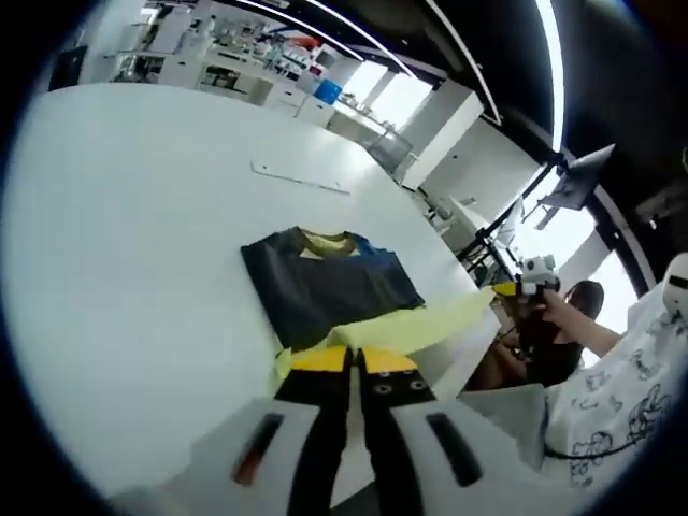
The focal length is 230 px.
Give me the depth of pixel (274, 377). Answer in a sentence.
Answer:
The camera is 20.9cm from pixel (274, 377).
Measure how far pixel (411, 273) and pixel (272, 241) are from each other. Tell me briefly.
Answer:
Around 34.2cm, point to point.
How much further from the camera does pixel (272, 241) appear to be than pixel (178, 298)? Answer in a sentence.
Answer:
That's about 13.2cm.
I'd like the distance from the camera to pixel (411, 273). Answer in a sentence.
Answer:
That's 53.6cm.
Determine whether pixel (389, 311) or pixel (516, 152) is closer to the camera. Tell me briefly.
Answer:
Going with pixel (389, 311).
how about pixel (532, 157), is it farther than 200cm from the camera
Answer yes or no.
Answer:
Yes
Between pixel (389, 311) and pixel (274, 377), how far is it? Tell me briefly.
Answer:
roughly 23.5cm
